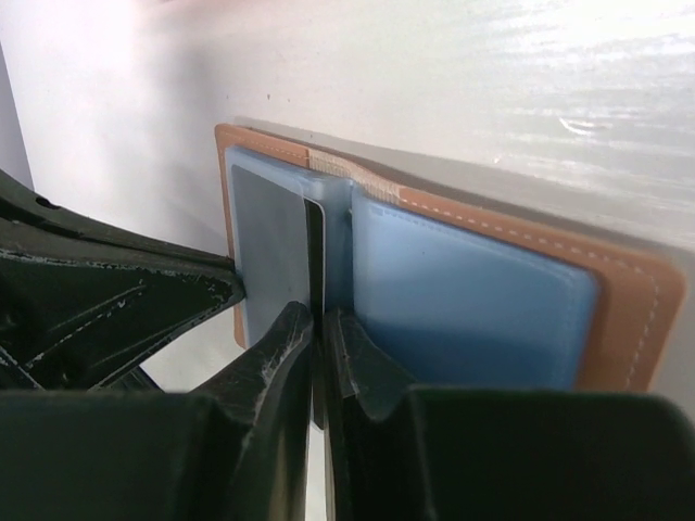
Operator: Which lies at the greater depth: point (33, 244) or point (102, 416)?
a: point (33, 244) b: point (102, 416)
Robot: a: point (33, 244)
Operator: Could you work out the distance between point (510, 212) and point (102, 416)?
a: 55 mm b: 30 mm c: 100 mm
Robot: c: 100 mm
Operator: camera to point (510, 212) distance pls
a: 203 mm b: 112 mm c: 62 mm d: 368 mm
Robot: b: 112 mm
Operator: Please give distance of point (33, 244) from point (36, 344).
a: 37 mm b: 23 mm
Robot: a: 37 mm
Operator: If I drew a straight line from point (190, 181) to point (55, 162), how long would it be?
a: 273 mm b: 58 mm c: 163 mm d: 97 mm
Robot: a: 273 mm
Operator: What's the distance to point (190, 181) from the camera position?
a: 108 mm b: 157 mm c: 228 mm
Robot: c: 228 mm
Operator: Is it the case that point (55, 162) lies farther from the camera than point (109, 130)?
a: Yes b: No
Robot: a: Yes
